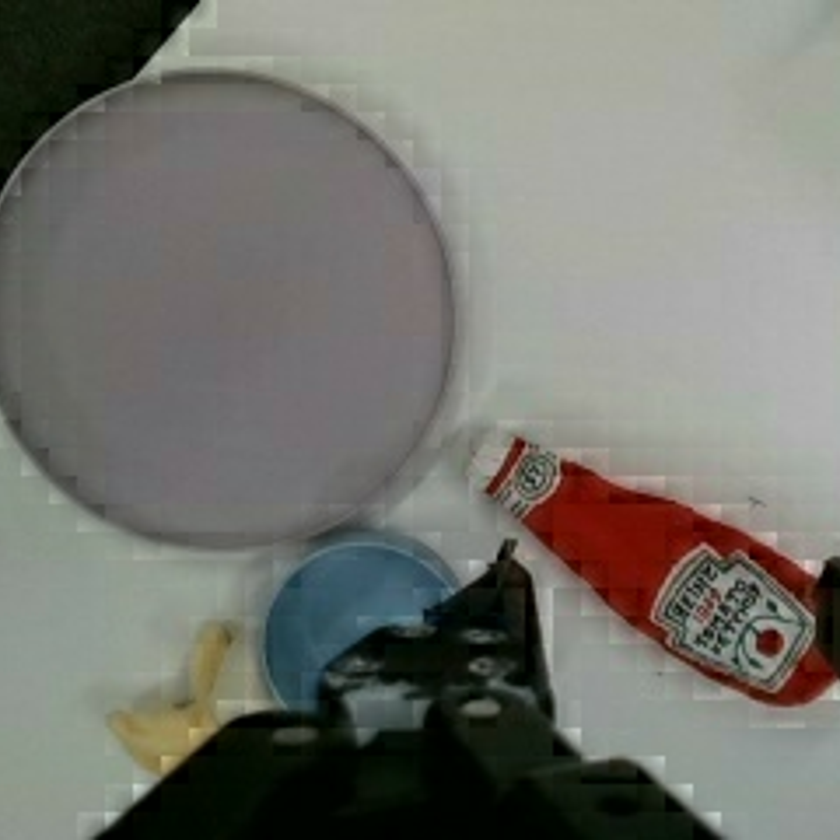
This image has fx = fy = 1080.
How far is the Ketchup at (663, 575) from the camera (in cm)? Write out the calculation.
Real size ≈ 6.4 cm
Endpoints: (634, 624), (699, 516)
Size in pixels = sqrt((699 - 634)^2 + (624 - 516)^2) = 126 px
Depth = focal length * real size / size in pixels = 1080 * 6.4 / 126 = 54.9 cm
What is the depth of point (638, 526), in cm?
55.0
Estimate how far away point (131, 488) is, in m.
0.53
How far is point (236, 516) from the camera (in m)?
0.53
